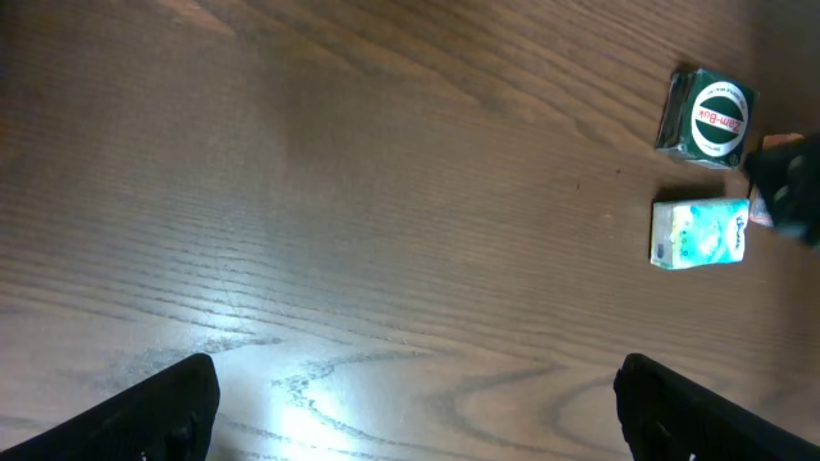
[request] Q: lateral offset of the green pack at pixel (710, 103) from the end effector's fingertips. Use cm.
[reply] My estimate is 22.7 centimeters to the right.
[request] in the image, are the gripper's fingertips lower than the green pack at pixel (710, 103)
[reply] Yes.
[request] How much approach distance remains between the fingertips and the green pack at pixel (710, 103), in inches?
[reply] I'd say 10.0 inches.
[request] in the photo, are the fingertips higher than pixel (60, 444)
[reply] Yes.
